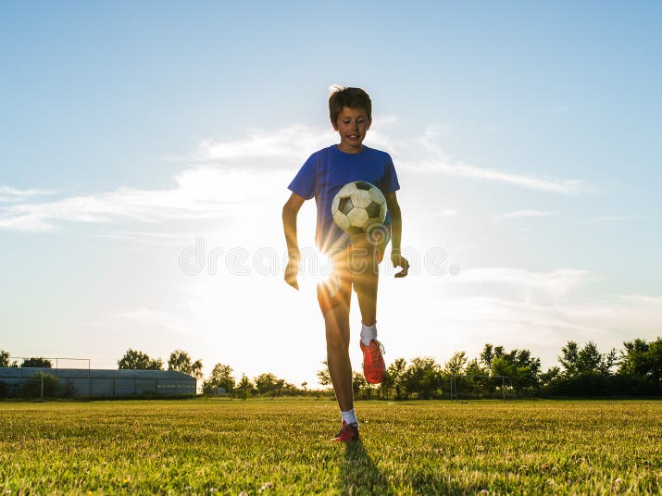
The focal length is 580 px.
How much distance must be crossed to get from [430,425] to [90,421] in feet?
15.5

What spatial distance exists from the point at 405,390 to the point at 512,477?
4995 cm

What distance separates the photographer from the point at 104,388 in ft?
239

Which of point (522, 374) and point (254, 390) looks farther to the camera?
point (254, 390)

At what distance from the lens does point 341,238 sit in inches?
188

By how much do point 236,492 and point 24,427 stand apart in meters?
5.09

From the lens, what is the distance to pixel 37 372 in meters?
62.9

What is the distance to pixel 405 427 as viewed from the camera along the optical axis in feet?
20.6

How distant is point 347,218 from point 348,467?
80.5 inches

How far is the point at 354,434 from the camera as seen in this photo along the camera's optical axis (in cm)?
463

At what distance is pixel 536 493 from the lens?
2.54 meters

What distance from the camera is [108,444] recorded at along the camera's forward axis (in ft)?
14.8

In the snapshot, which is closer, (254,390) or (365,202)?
(365,202)

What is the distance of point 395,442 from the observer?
4.44m

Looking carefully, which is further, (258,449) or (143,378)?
(143,378)

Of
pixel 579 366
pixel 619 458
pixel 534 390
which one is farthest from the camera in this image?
pixel 579 366

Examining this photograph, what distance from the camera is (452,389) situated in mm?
50319

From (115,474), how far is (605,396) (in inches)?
2262

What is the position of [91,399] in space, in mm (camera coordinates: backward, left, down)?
(-48262, 20183, 12727)

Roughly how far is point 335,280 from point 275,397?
57.3m

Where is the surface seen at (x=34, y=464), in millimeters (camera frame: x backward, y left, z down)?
(-3351, 1735, 1265)

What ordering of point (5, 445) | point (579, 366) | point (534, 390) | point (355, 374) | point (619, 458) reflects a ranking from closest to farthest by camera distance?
point (619, 458)
point (5, 445)
point (355, 374)
point (534, 390)
point (579, 366)

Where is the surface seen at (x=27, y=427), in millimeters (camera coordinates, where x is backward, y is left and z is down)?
(-6464, 3431, 2033)
